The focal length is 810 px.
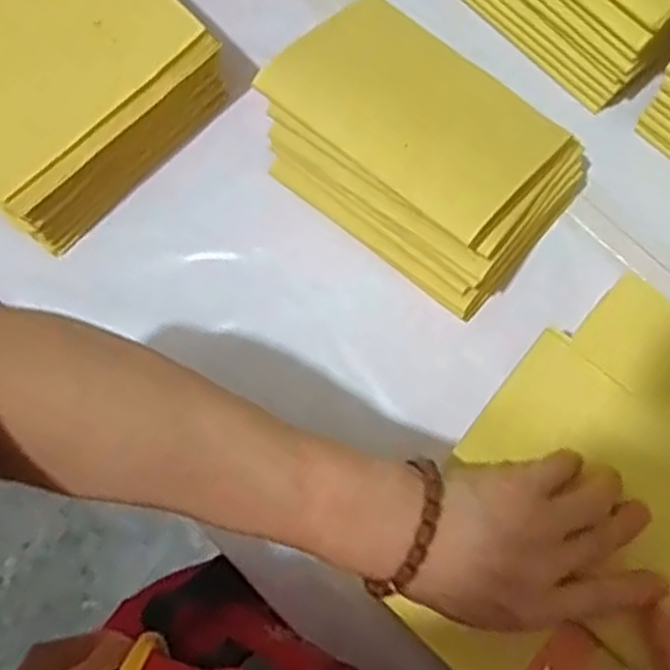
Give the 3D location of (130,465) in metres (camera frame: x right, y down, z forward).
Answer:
(-0.081, 0.051, 0.346)

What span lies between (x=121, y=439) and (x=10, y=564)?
1.23 m

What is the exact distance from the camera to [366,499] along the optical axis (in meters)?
0.36

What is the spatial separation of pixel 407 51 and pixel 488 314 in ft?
0.59

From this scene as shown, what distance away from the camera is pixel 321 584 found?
1.618 feet

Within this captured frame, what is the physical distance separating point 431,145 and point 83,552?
118.0cm

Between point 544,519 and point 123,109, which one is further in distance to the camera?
point 123,109

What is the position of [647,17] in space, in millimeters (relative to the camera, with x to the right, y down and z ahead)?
(189, -192, 456)

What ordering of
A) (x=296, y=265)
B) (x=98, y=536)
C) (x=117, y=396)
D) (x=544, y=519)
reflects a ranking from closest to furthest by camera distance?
(x=117, y=396) → (x=544, y=519) → (x=296, y=265) → (x=98, y=536)

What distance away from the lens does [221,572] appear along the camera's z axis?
0.58 m

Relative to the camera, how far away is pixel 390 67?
0.47 metres

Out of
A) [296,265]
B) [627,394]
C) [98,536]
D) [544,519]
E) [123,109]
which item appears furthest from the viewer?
[98,536]

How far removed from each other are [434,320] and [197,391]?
0.780ft

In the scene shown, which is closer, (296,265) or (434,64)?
(434,64)

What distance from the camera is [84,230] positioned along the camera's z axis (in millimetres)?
570

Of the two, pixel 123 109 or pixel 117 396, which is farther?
pixel 123 109

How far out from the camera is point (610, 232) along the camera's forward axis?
524 mm

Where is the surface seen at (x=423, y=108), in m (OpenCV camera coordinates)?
(0.052, -0.134, 0.466)

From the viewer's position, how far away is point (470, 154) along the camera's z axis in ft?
1.49

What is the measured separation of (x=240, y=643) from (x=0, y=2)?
407mm

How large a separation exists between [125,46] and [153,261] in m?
0.15

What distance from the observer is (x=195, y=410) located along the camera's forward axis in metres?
0.35

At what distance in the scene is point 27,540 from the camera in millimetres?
1450
